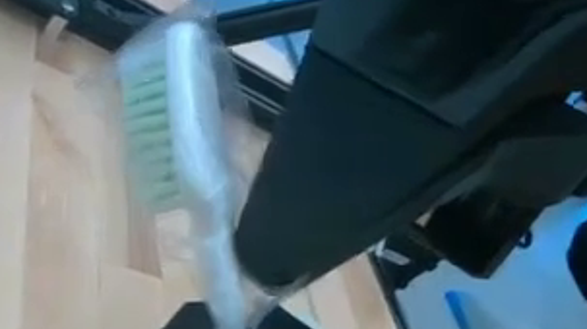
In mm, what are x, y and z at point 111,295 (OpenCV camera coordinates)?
(-97, 70, 320)

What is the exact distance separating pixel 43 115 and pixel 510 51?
0.332 metres

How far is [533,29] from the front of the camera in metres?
0.109

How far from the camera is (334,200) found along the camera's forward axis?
0.101 m

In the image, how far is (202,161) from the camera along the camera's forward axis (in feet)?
0.323

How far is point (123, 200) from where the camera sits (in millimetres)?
380

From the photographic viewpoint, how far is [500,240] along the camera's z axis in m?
0.193

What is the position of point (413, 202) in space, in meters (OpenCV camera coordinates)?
(0.019, 0.006, 0.108)

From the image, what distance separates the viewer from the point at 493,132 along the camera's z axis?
122mm

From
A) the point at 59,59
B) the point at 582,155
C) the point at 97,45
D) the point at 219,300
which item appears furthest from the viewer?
the point at 97,45

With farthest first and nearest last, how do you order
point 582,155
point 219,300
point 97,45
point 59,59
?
point 97,45 > point 59,59 > point 582,155 > point 219,300

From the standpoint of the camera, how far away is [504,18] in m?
0.112

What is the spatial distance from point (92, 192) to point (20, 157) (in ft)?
0.155

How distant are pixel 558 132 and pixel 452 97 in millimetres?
34

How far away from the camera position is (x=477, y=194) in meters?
0.196

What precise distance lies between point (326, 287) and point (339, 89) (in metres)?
0.391

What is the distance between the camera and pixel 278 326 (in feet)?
0.305

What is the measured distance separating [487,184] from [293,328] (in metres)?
0.065

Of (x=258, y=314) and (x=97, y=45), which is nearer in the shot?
(x=258, y=314)

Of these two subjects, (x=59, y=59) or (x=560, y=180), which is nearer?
(x=560, y=180)

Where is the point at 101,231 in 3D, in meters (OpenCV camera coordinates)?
(-0.110, 0.038, 0.347)

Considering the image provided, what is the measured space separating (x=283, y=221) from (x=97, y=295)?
24.3 cm

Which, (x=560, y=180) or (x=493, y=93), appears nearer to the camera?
(x=493, y=93)
